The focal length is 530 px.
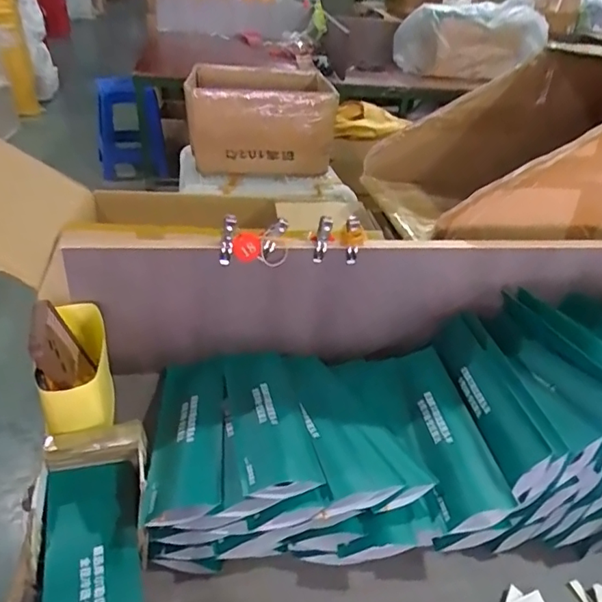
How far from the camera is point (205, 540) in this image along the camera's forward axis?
49.2 centimetres

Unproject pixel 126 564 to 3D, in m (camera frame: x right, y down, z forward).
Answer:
(-0.156, 0.237, 0.472)

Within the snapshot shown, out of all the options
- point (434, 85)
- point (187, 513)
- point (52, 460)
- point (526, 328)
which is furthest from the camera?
point (434, 85)

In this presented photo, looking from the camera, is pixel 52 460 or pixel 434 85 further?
pixel 434 85

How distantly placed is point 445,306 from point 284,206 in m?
0.44

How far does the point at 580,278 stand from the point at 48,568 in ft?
2.45

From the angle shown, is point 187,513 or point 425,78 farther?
point 425,78

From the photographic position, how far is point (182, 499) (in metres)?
0.48

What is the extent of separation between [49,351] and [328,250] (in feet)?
1.10

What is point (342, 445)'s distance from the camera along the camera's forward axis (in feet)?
1.84

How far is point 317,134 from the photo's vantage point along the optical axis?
1245 millimetres

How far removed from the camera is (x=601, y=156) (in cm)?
73.2

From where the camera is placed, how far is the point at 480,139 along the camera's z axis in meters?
1.05

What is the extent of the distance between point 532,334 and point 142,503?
481 mm

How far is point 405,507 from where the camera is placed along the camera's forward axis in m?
0.51

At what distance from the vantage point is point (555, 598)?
519 mm

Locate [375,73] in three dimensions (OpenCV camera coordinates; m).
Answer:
(0.331, -1.015, 2.349)

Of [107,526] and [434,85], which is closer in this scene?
[107,526]

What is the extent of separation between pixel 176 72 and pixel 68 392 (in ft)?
6.11

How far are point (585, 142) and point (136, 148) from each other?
2451mm

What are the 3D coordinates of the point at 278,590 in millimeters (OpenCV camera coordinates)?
(-22, 276, 502)

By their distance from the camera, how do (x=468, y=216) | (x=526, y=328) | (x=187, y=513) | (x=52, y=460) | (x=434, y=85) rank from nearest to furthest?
(x=187, y=513)
(x=52, y=460)
(x=526, y=328)
(x=468, y=216)
(x=434, y=85)

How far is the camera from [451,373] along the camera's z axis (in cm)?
66.7
